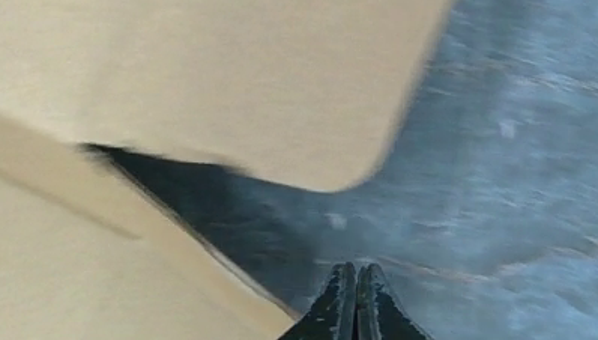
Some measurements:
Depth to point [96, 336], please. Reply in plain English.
It's about 18.8 centimeters away.
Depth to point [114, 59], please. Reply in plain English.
It's about 13.5 centimeters away.
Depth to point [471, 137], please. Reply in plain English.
It's about 19.0 centimeters away.
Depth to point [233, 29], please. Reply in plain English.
It's about 13.3 centimeters away.
